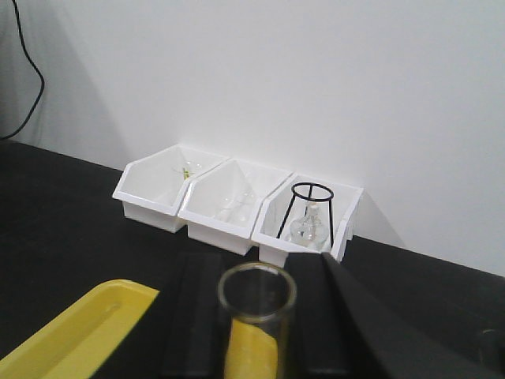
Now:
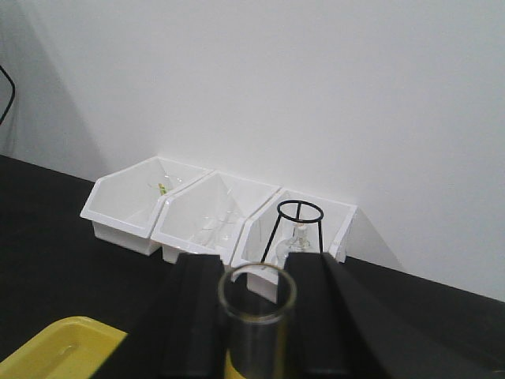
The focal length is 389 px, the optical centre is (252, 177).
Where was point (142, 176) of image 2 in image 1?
[165, 162]
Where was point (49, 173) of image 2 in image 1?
[75, 160]
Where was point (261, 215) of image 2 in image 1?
[276, 196]
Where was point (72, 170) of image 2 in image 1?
[97, 158]
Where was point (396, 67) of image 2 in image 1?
[400, 61]
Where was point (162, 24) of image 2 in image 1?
[185, 21]
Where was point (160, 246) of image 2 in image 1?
[185, 224]
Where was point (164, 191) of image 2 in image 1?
[187, 175]
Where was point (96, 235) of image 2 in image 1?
[125, 215]
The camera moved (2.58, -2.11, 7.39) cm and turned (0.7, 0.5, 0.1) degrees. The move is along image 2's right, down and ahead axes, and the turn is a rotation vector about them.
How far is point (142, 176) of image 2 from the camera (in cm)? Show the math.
Same point in image 1: (165, 162)
Lens distortion: small
With the camera's turn undone = (165, 162) rotated by (-0.7, -0.5, -0.1) degrees = (161, 167)
Parallax in x = 161 - 142 = 19 px
Pixels from centre = 161 - 252 = -91 px
Depth = (focal length * move right - pixels from centre * move ahead) / parallax = (389 * 2.58 - (-91) * 7.39) / 19 = (1003.62 - (-672.49)) / 19 = 1676.11 / 19 = 88.2 cm
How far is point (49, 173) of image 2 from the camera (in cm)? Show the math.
Same point in image 1: (75, 160)
Lens distortion: small
With the camera's turn undone = (75, 160) rotated by (-0.7, -0.5, -0.1) degrees = (71, 165)
Parallax in x = 71 - 49 = 22 px
Pixels from centre = 71 - 252 = -181 px
Depth = (focal length * move right - pixels from centre * move ahead) / parallax = (389 * 2.58 - (-181) * 7.39) / 22 = (1003.62 - (-1337.59)) / 22 = 2341.21 / 22 = 106.4 cm
